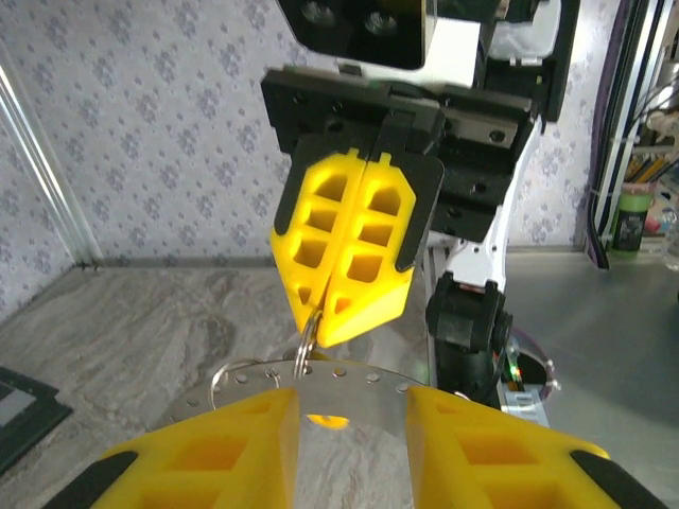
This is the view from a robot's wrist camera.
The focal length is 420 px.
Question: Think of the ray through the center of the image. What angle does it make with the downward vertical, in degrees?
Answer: 58

